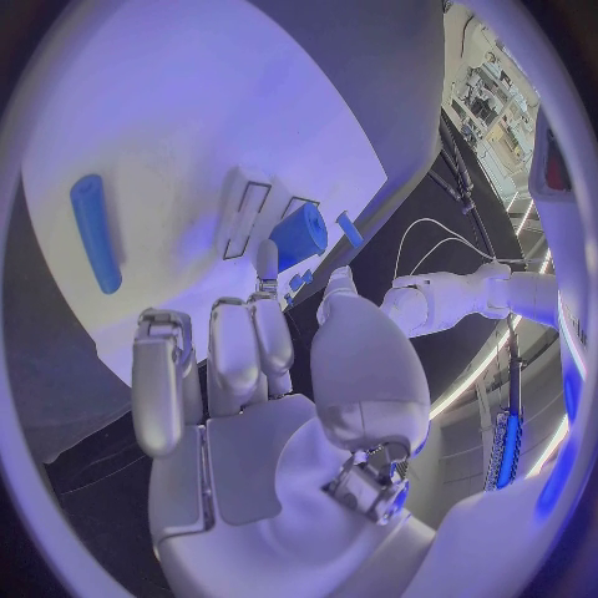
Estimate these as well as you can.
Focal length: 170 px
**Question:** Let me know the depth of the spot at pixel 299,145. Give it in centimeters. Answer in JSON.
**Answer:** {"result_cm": 9.5}

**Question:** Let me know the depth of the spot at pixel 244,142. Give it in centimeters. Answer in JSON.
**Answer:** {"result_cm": 7.2}

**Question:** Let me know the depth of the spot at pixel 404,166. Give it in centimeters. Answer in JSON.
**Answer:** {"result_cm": 25.2}

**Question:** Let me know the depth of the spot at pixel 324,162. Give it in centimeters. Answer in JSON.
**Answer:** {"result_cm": 12.3}

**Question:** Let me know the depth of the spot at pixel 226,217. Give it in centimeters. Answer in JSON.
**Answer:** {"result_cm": 10.1}

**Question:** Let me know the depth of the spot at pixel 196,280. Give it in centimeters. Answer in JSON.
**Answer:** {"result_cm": 13.2}

